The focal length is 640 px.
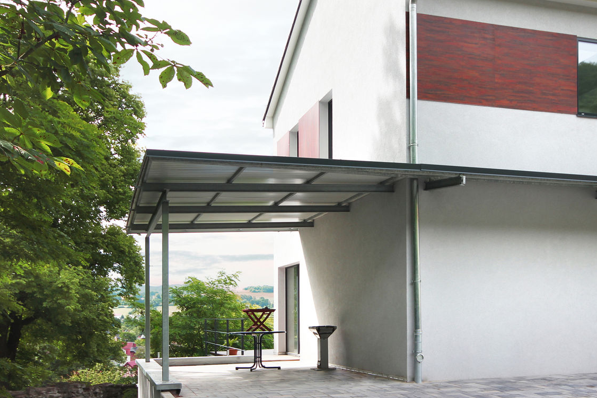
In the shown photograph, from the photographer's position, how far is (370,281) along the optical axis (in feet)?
34.3

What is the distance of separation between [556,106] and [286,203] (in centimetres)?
481

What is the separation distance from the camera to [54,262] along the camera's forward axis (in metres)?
13.6

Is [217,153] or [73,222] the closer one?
[217,153]

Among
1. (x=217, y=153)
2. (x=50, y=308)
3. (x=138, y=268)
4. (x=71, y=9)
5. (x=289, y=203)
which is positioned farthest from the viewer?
(x=138, y=268)

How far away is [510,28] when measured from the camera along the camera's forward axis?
10.2 meters

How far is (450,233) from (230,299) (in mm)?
26099

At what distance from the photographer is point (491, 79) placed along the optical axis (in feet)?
33.1

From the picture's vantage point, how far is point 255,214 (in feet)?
36.9

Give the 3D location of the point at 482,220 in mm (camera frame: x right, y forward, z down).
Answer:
(2848, 9719, 337)

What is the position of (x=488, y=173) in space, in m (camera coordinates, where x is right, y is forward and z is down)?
(2.57, 8.47, -0.35)

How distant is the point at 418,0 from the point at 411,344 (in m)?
5.29

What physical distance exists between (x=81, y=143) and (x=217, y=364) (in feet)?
18.7

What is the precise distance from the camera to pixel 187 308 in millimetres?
33184

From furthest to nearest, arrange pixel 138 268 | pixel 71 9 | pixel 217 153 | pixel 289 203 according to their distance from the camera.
pixel 138 268
pixel 289 203
pixel 217 153
pixel 71 9

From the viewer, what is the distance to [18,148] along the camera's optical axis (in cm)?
399

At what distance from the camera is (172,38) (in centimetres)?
371

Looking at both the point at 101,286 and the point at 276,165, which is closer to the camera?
the point at 276,165

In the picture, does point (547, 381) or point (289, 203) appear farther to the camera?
point (289, 203)

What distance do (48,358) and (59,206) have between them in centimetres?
1233

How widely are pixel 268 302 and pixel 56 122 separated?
13.8m

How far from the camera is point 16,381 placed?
575 inches

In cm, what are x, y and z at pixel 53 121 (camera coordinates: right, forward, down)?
(-359, 976, -115)
